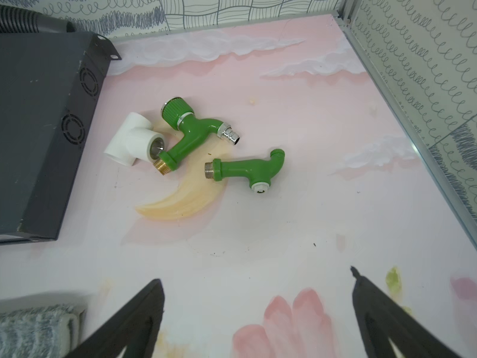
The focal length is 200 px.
How much does the wrist need to advance for the fingertips to be even with the white tee fitting at 135,137? ~17.9 centimetres
Left or right of the gripper: the white tee fitting at 135,137? Left
